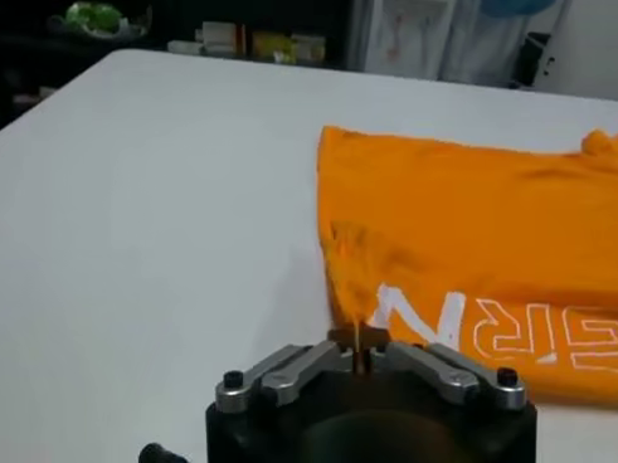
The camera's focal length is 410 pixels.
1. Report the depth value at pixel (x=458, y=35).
around 183.9 centimetres
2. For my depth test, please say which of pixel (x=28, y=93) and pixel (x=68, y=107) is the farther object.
pixel (x=28, y=93)
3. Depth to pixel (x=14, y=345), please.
around 24.1 centimetres
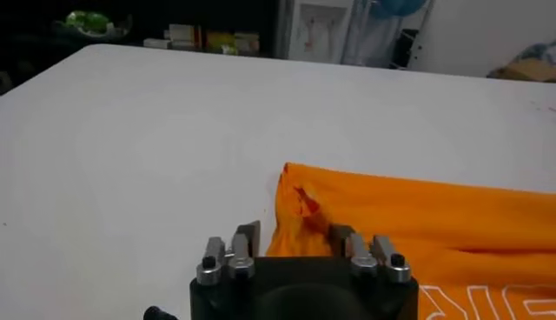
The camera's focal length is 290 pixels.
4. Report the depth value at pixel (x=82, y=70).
around 41.8 centimetres
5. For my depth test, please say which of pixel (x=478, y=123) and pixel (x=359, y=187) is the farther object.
pixel (x=478, y=123)
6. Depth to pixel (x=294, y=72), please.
around 49.8 centimetres
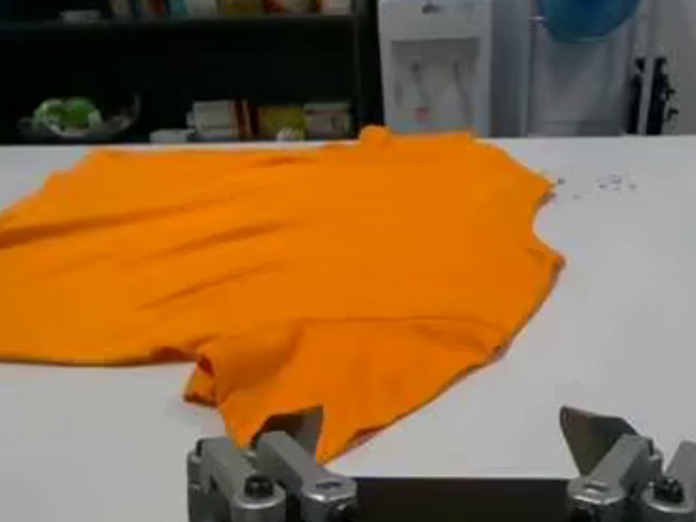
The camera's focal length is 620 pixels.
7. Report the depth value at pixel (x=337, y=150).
around 73.8 centimetres
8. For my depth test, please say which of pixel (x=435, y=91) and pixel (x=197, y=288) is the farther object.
pixel (x=435, y=91)
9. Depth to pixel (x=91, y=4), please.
around 214.5 centimetres
